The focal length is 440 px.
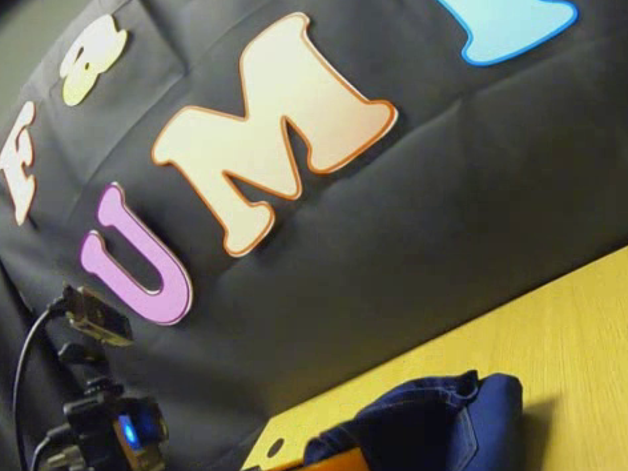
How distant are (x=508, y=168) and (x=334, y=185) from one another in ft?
0.837

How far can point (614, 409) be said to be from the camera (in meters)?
0.266

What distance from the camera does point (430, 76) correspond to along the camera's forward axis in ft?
1.788

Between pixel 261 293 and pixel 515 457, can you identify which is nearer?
pixel 515 457

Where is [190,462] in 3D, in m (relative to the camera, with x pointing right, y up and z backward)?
(-0.444, -0.687, -1.089)

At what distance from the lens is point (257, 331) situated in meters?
0.808

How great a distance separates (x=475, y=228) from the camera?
1.916 feet

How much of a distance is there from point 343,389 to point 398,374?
0.531 feet

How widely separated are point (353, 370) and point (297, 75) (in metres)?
0.591

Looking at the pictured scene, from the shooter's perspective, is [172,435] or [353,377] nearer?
[353,377]

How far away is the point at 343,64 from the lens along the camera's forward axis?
0.588 metres

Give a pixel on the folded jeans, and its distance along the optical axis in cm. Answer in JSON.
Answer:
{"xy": [457, 462], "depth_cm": 28.4}

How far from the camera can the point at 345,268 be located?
0.689 meters

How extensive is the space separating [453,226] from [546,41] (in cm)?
33.4

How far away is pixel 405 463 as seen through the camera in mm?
293

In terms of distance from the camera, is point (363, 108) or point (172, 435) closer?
point (363, 108)

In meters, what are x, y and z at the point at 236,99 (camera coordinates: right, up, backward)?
(-0.150, 0.252, -0.664)

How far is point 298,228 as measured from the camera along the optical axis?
696 millimetres
